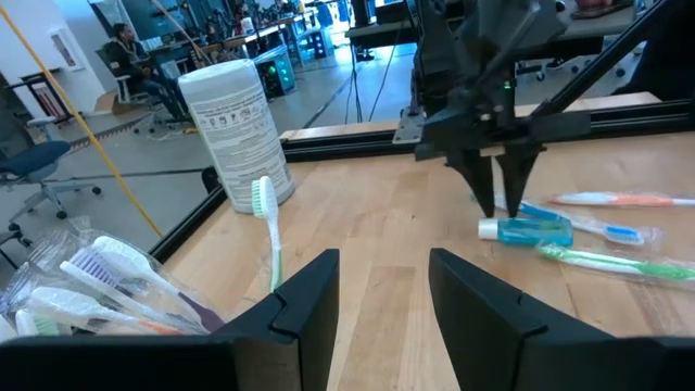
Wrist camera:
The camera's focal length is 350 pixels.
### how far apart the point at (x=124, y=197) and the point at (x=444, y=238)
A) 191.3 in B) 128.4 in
B

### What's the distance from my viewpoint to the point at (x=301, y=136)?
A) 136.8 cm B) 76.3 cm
B

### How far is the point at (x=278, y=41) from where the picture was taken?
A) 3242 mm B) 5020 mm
B

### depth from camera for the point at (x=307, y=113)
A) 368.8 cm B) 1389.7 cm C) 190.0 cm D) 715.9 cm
A

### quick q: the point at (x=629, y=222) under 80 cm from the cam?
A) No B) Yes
B

